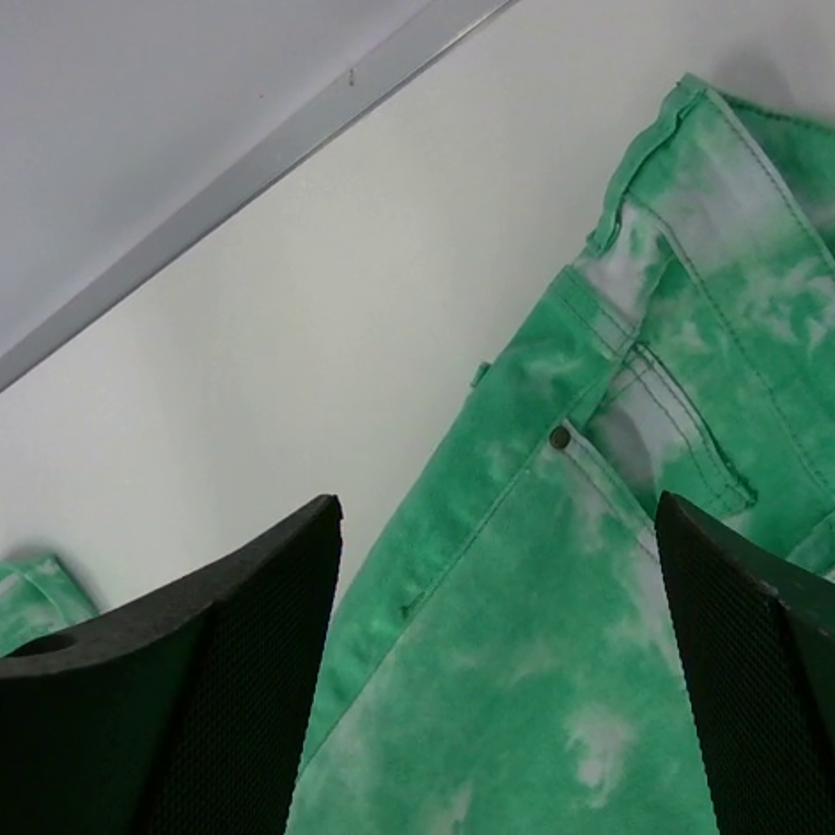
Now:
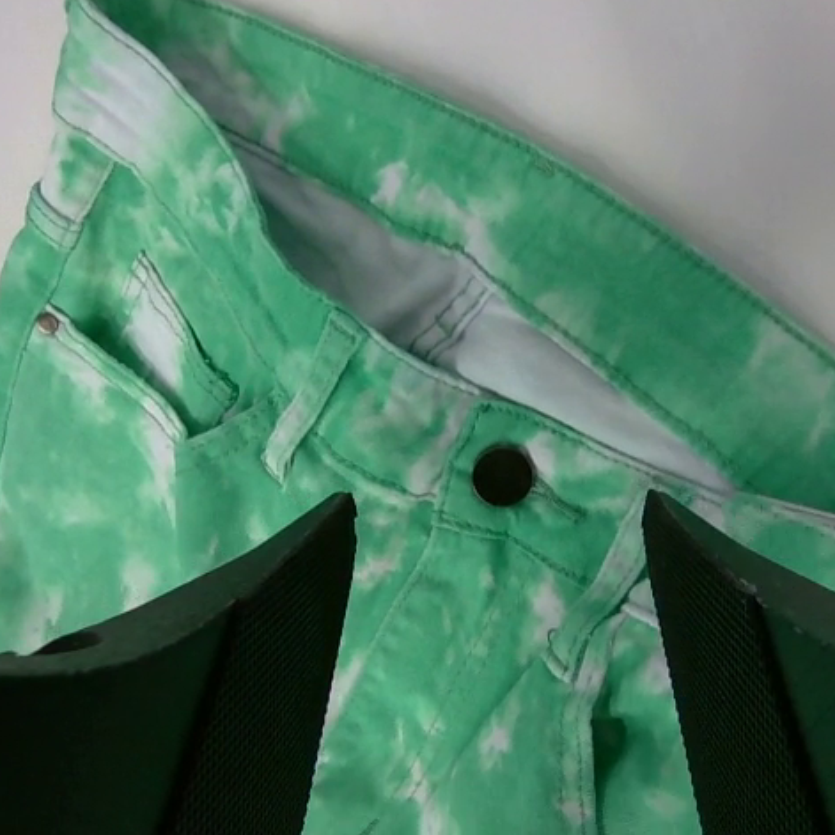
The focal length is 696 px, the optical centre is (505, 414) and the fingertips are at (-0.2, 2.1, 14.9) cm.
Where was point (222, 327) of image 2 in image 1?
[756, 432]
